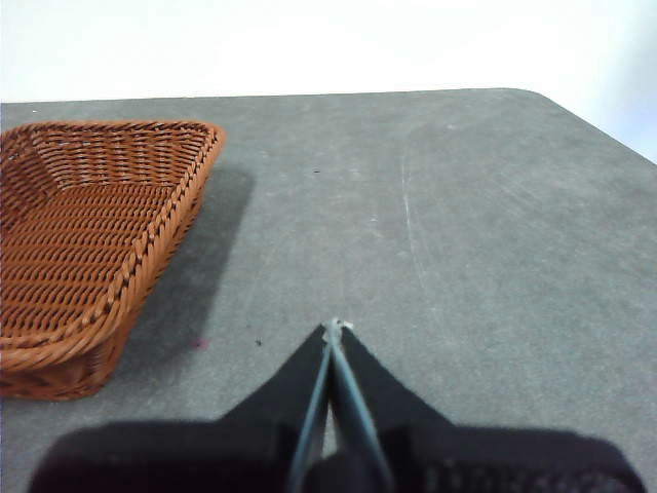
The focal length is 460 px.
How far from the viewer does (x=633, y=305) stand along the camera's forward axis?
32.0 centimetres

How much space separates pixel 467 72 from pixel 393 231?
46.1 cm

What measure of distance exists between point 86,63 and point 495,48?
23.94 inches

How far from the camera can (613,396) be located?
0.258 metres

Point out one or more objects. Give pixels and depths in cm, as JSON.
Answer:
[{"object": "basket", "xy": [98, 241], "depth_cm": 35.8}]

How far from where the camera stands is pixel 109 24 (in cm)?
64.1

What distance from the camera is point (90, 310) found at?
0.708 ft

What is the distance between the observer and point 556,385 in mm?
265

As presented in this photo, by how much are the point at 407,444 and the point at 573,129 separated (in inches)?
25.32

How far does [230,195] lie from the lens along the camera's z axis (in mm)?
447

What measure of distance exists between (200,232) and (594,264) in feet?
1.038

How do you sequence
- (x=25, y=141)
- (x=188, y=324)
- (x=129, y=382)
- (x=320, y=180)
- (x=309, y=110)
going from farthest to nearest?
(x=309, y=110) > (x=320, y=180) > (x=25, y=141) > (x=188, y=324) > (x=129, y=382)

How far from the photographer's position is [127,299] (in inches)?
9.10

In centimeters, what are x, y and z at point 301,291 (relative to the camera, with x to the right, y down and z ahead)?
(-2.5, 3.3, 33.1)

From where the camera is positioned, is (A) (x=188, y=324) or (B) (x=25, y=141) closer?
(A) (x=188, y=324)

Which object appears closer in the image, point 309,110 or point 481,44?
point 309,110

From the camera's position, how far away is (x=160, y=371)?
270 millimetres

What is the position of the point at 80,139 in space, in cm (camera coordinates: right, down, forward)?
(-21.9, -9.0, 39.7)
